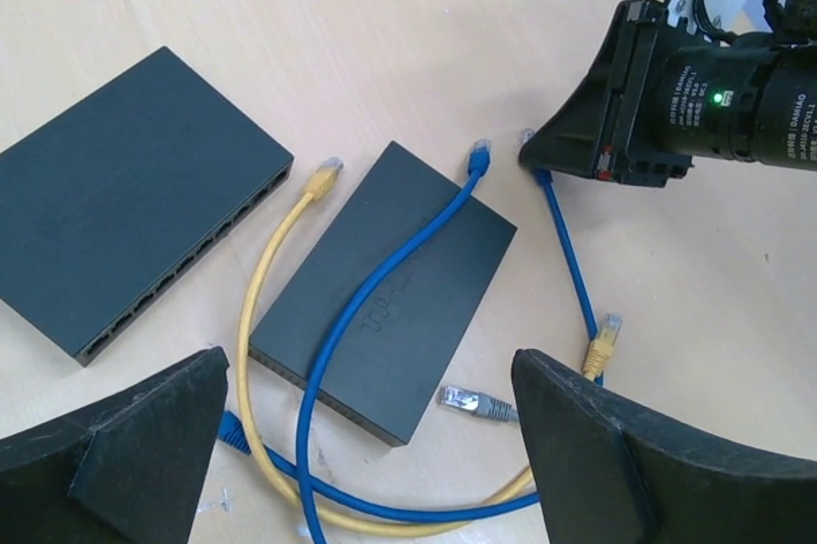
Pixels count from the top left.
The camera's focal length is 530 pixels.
Horizontally, the black box at pixel (85, 218) falls on this side of the gripper in the photo: left
Compared with the yellow plug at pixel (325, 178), the jaws are further to the right in the image.
